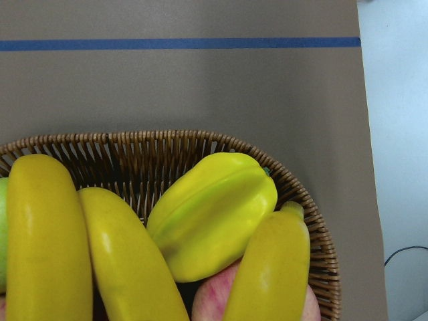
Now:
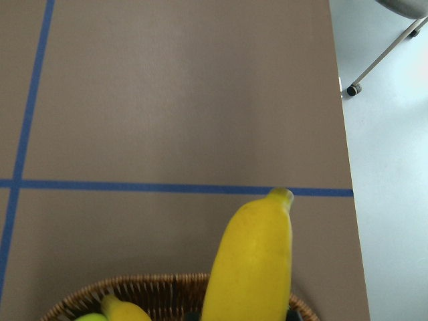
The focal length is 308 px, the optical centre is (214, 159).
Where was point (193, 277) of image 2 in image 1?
[132, 136]
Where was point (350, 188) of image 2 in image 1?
[357, 36]
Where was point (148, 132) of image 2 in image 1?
out of view
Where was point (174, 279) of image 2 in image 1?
[106, 138]
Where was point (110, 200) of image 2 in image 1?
[36, 57]
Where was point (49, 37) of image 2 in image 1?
out of view
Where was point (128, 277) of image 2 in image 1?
[46, 137]
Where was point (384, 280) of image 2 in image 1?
[403, 199]
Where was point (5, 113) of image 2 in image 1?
out of view
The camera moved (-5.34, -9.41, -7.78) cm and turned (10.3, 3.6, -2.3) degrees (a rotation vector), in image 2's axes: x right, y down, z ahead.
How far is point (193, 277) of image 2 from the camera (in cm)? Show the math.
Same point in image 1: (132, 136)
Lens distortion: small
Without the rotation = (132, 136) rotated by (-10.3, -3.6, 2.3) degrees = (111, 188)
Parallax in y = 188 − 277 = -89 px
Pixels from centre = 188 − 159 = 29 px
Depth = (focal length × move down − pixels from centre × move ahead) / parallax = (308 × (-9.41) − 29 × (-7.78)) / (-89) = (-2898.28 − (-225.62)) / (-89) = -2672.66 / (-89) = 30.0 cm
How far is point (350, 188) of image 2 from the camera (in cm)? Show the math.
Same point in image 1: (357, 36)
Lens distortion: small
Without the rotation = (357, 36) rotated by (-10.3, -3.6, 2.3) degrees = (331, 104)
Parallax in y = 104 − 188 = -84 px
Pixels from centre = 104 − 159 = -55 px
Depth = (focal length × move down − pixels from centre × move ahead) / parallax = (308 × (-9.41) − (-55) × (-7.78)) / (-84) = (-2898.28 − 427.9) / (-84) = -3326.18 / (-84) = 39.6 cm
